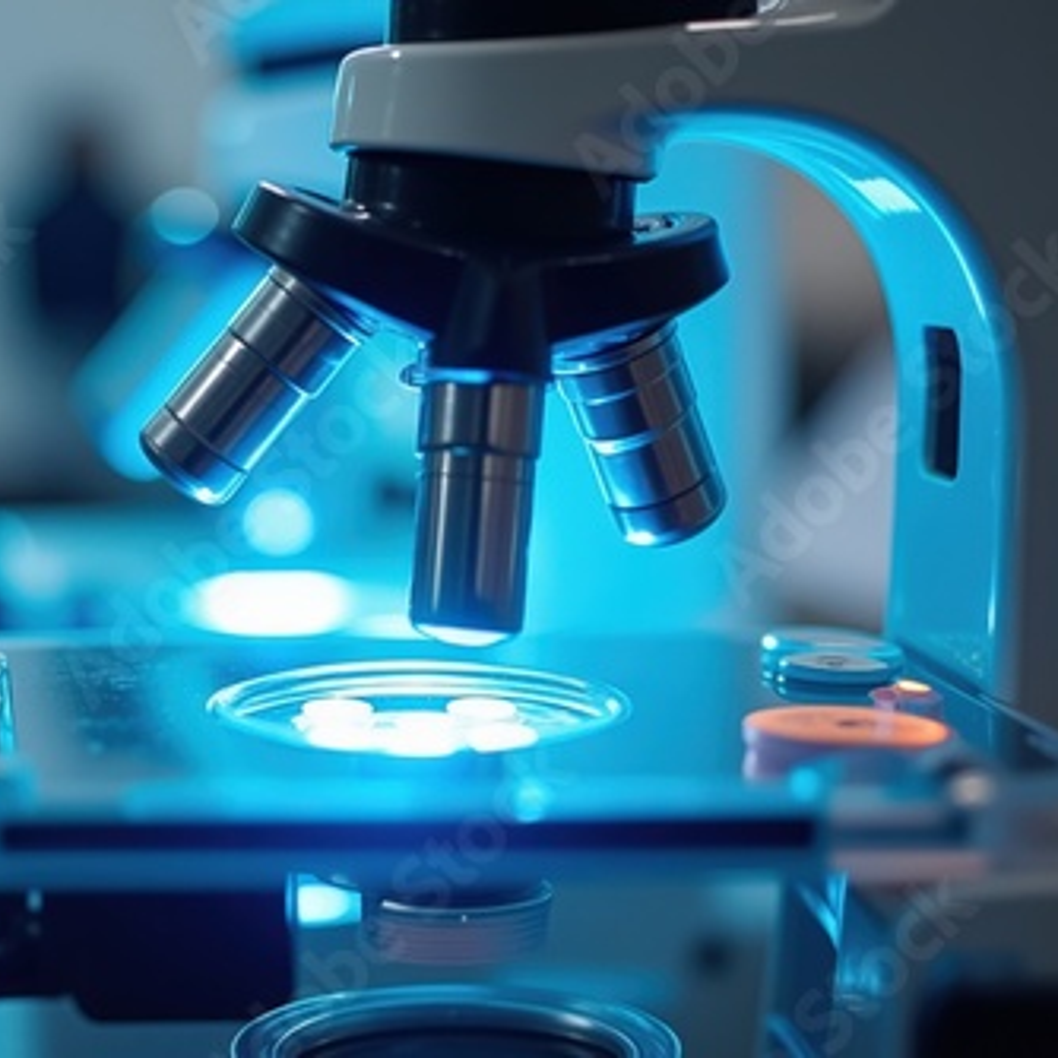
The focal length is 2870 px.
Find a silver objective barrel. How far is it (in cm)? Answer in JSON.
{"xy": [476, 508], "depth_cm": 42.3}
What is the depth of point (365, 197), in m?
0.439
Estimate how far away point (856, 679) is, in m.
0.468
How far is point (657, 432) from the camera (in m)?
0.443
